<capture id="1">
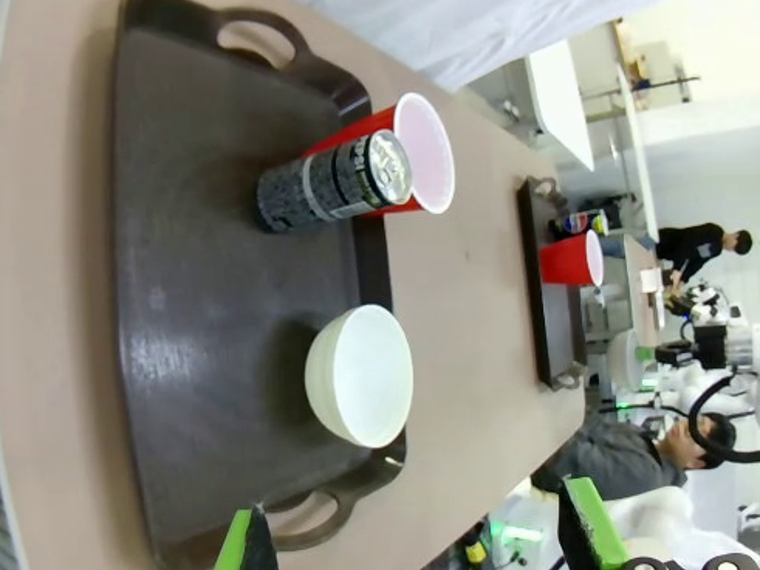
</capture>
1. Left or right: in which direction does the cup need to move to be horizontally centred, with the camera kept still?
Left.
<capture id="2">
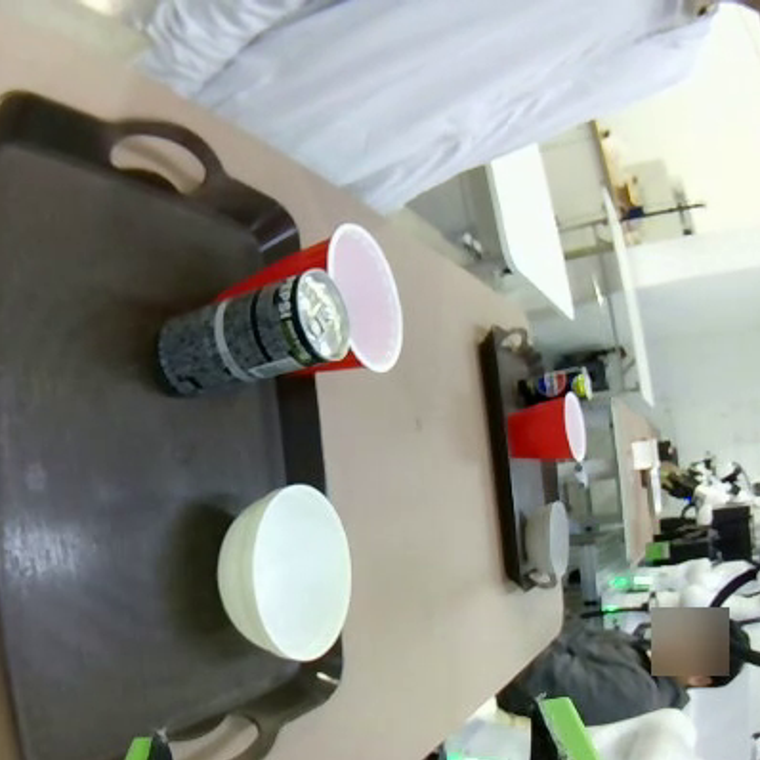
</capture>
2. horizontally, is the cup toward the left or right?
Right.
